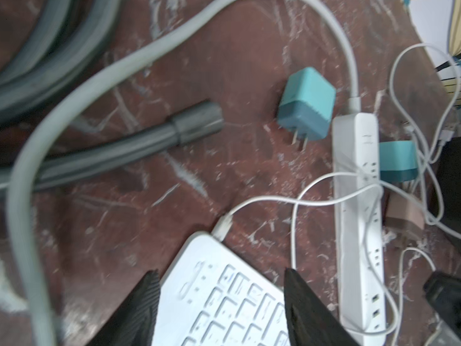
the teal charger at (305, 109) left or right of hand = right
EE-frame vertical error the white keyboard at (222, 305) (centimetres; use signs: + is down) = +7.2
the teal charger at (305, 109) offset above or below gripper aim (wrist camera) (centimetres; positive means down) = -4.5
